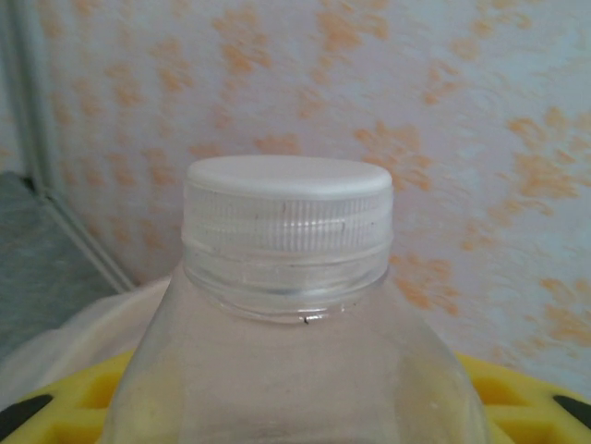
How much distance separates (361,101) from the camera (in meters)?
0.227

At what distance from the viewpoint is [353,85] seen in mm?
226

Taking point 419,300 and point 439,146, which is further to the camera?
point 419,300

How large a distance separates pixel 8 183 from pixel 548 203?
0.709 m

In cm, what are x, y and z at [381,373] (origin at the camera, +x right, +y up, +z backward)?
(1.6, -3.1, -7.2)

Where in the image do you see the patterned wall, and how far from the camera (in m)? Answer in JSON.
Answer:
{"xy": [462, 111], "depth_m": 0.194}

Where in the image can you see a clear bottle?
(287,277)

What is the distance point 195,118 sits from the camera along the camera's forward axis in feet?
1.093

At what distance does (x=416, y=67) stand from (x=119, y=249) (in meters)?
0.523

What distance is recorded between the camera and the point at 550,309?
8.24 inches

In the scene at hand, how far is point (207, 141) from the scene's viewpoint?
33.7 cm

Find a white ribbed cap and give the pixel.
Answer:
(287, 185)

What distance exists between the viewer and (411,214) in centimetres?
23.9

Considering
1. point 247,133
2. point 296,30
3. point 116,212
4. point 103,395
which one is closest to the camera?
point 103,395

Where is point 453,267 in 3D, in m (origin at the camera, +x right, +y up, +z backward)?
(0.101, -0.032, -0.236)

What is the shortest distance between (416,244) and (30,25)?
0.522 metres

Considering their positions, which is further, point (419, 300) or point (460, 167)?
point (419, 300)

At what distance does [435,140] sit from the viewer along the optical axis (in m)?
0.209

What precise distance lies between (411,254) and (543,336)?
0.299ft

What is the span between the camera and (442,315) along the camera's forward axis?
0.843 feet
